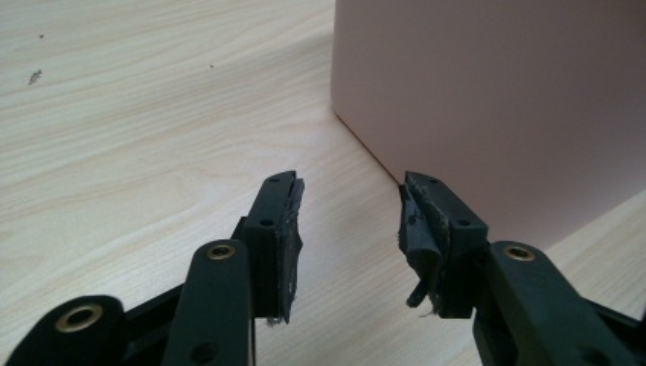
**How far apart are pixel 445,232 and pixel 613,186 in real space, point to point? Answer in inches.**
2.4 in

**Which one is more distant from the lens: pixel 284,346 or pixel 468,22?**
Pixel 284,346

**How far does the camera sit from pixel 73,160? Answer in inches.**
7.3 in

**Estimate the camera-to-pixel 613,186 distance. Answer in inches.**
3.8 in

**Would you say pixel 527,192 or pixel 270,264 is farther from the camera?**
Pixel 527,192

